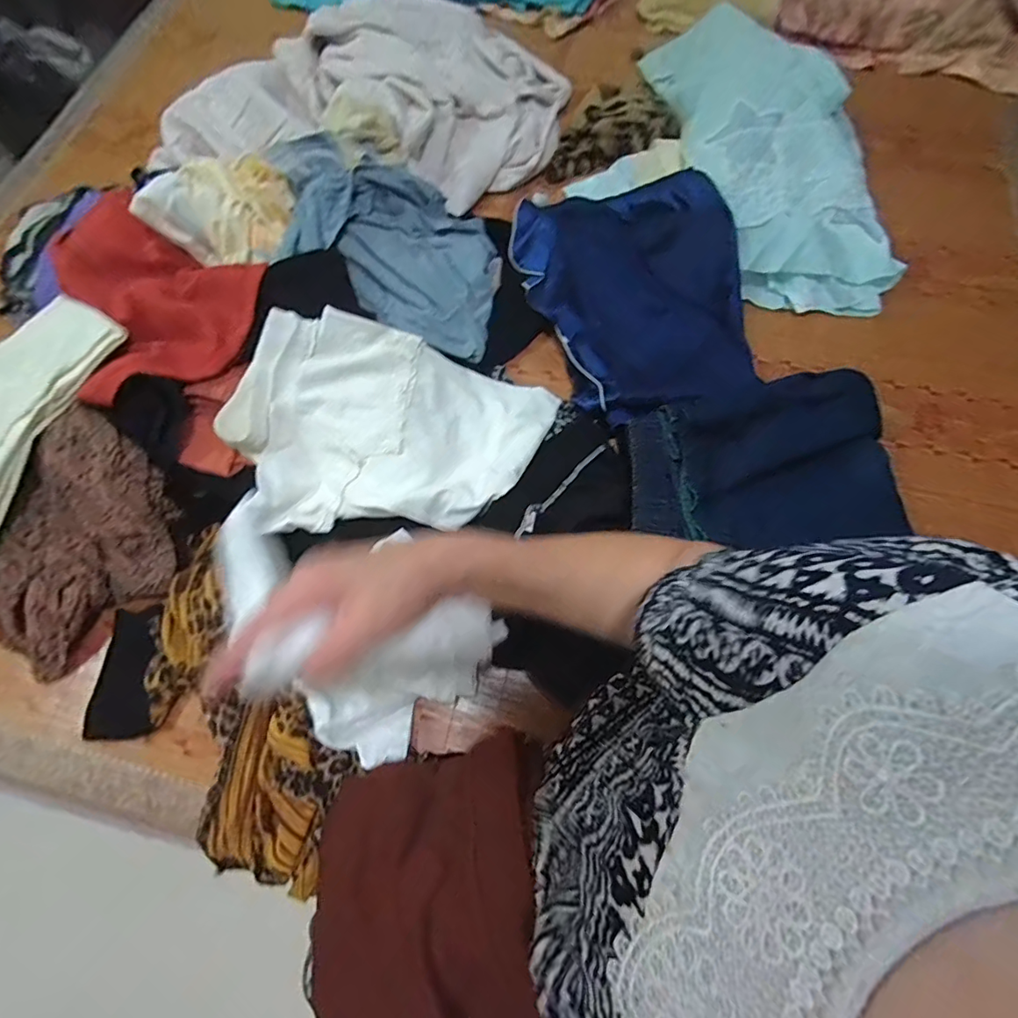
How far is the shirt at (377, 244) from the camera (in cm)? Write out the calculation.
Edges: (266, 154), (496, 292)
Real span ≈ 37.1 cm
Span in pixels = sqrt((496 - 266)^2 + (292 - 154)^2) = 268 px
Focal length ≈ 510 px
Depth = focal length * real span / span in pixels = 510 * 37.1 / 268 = 70.6 cm
